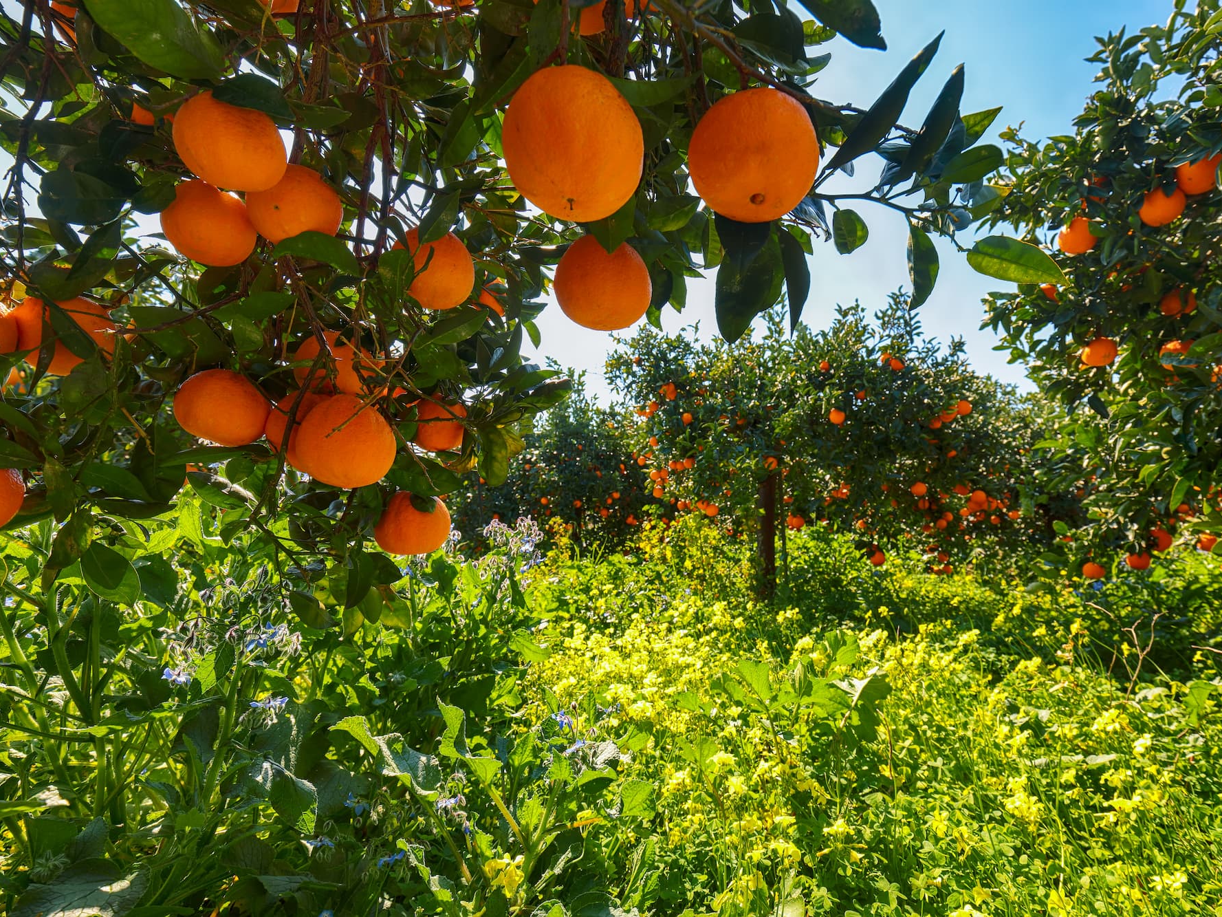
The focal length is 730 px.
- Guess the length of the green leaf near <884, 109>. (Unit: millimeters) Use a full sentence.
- The longest side of the green leaf near <884, 109> is approximately 106 millimeters.
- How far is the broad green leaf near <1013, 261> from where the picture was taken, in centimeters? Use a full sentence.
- Looking through the camera, the broad green leaf near <1013, 261> is about 52.2 centimeters away.
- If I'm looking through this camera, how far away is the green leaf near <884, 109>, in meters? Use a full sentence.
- The green leaf near <884, 109> has a depth from the camera of 0.441 meters.
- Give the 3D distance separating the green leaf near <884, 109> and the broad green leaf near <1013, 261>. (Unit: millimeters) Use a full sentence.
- The green leaf near <884, 109> and the broad green leaf near <1013, 261> sit about 158 millimeters from each other.
